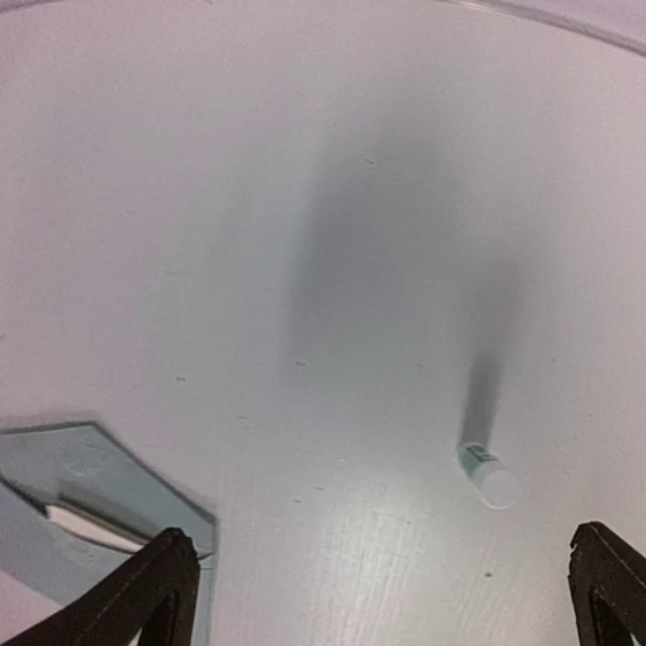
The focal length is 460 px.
* **the envelope near x=46, y=477 sideways distance from gripper:** 267 millimetres to the left.
* **side shift to align with the bottle near x=489, y=474:** 52 millimetres to the right.
* **forward distance from the jaw tips along the gripper's pointing direction to the envelope near x=46, y=477:** 144 millimetres.
